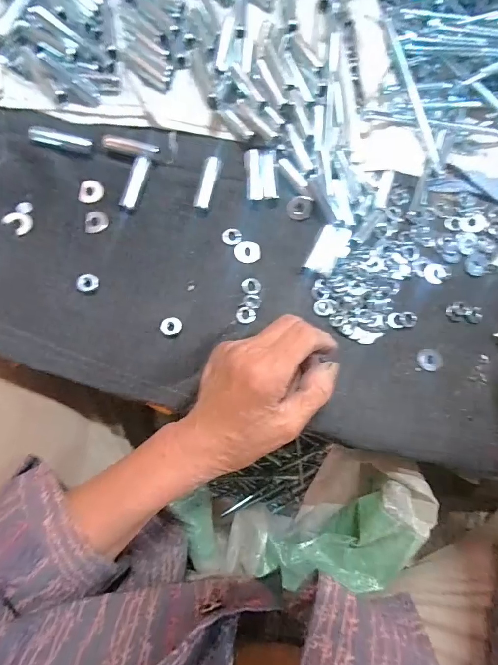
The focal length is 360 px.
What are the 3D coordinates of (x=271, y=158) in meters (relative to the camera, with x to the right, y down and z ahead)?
(0.019, -0.145, 0.303)

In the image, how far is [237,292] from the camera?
294 mm

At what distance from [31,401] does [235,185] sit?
248 mm

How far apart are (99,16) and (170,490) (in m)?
0.388

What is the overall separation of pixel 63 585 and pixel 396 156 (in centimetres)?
40.7

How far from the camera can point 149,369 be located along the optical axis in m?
0.276

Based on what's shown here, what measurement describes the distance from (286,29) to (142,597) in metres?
0.449

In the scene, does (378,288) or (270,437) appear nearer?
(270,437)

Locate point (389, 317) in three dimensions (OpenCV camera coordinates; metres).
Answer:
(0.119, -0.013, 0.308)

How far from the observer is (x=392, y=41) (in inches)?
12.43

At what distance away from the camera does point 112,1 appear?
31.5 cm

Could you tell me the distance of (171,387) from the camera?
0.277 meters

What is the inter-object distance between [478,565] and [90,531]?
0.372m

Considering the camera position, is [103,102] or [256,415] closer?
[256,415]

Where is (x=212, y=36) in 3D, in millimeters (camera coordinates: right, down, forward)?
(-31, -257, 316)

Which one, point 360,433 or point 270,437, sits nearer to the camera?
point 270,437

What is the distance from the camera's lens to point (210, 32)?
1.041ft

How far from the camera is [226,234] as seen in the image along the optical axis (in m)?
0.300

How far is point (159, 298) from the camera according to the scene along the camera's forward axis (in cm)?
28.5

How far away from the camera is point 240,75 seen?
30.5 centimetres

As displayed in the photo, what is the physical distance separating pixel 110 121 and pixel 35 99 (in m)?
0.061
